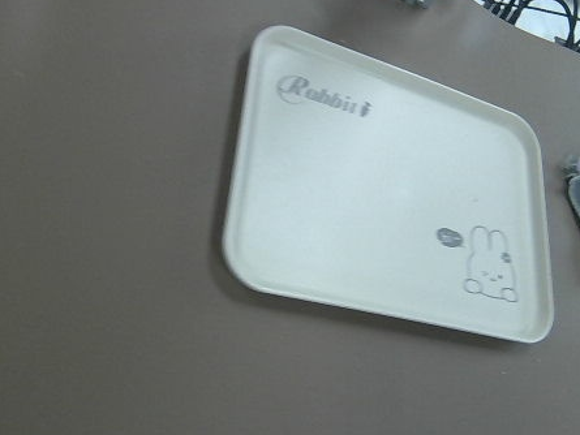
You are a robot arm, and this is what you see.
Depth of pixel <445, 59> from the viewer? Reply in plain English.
Measured from the camera, pixel <445, 59> is 585 mm away.

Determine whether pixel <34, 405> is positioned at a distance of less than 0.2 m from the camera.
no

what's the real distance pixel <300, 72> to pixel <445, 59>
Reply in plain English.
Measured point to point, pixel <300, 72> and pixel <445, 59> are 172 mm apart.

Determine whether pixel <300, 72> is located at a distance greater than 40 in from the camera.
no

